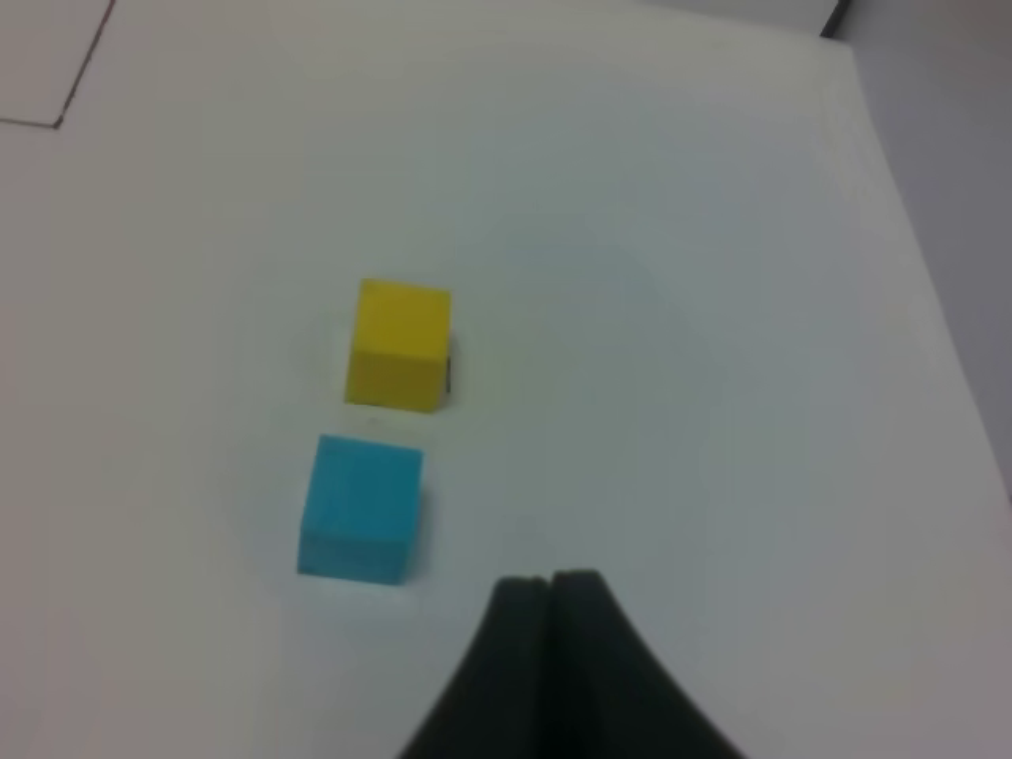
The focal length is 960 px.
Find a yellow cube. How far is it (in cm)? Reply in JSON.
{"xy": [402, 323], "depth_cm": 40.4}
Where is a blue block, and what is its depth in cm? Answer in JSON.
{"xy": [359, 517], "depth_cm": 34.9}
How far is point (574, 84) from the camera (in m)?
0.607
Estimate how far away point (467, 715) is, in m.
0.085
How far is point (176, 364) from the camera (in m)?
0.412
